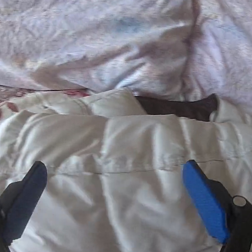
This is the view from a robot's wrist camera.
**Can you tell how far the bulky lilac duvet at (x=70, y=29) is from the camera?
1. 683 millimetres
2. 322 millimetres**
2. 322 millimetres

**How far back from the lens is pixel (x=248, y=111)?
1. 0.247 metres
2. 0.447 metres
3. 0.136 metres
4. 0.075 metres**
2. 0.447 metres

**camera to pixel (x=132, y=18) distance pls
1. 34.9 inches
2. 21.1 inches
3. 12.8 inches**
3. 12.8 inches

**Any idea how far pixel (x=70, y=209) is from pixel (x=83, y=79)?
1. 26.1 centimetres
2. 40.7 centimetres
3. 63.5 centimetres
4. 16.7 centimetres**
1. 26.1 centimetres

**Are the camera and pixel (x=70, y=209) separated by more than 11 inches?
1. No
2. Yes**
1. No

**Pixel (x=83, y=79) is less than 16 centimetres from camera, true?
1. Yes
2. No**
2. No

